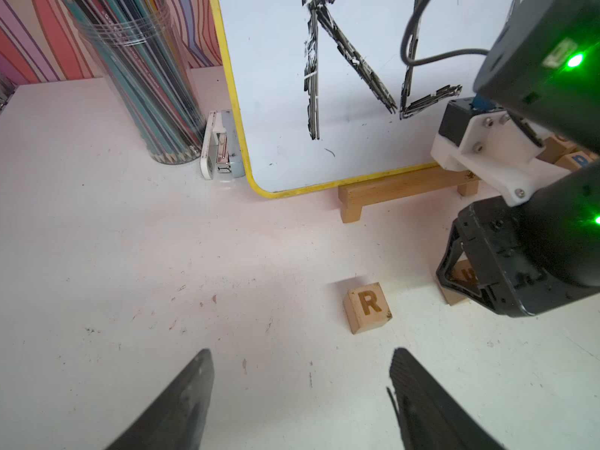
* **farther target (pixel <244, 329>, the stapler at <221, 148>):** The stapler at <221, 148>.
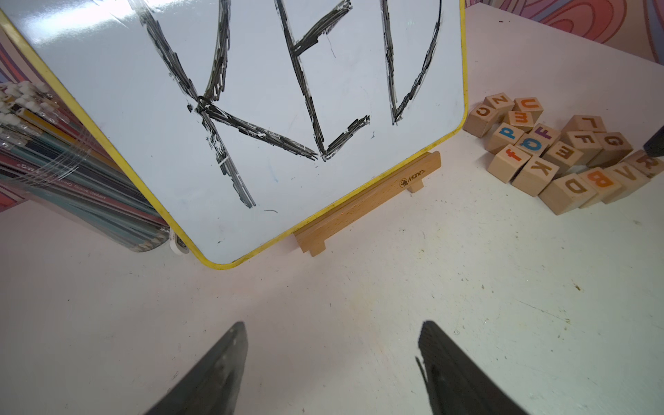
* **farther target (pixel <459, 71>, pixel <262, 73>):** Pixel <459, 71>.
